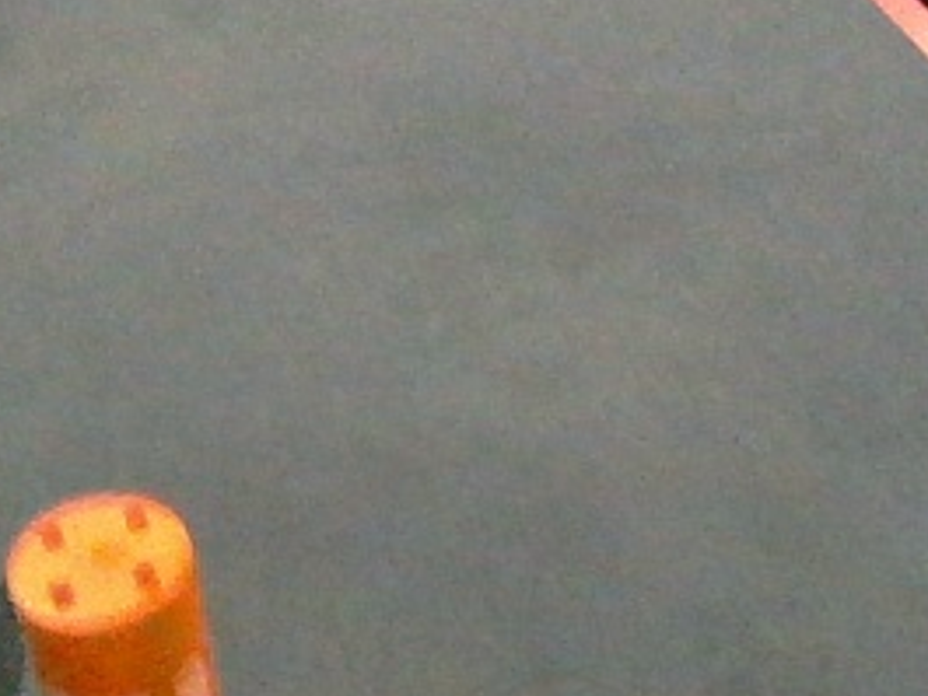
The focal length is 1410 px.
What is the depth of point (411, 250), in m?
0.641
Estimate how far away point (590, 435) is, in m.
0.514
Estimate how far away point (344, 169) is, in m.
0.715
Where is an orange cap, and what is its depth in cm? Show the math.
Position in the image: (124, 669)
Opposite edges: (44, 689), (212, 638)
Apparent size = √((212 − 44)² + (689 − 638)²) = 176 px
Actual size ≈ 4.1 cm
Depth = focal length × actual size ÷ apparent size = 1410 × 4.1 ÷ 176 = 32.8 cm
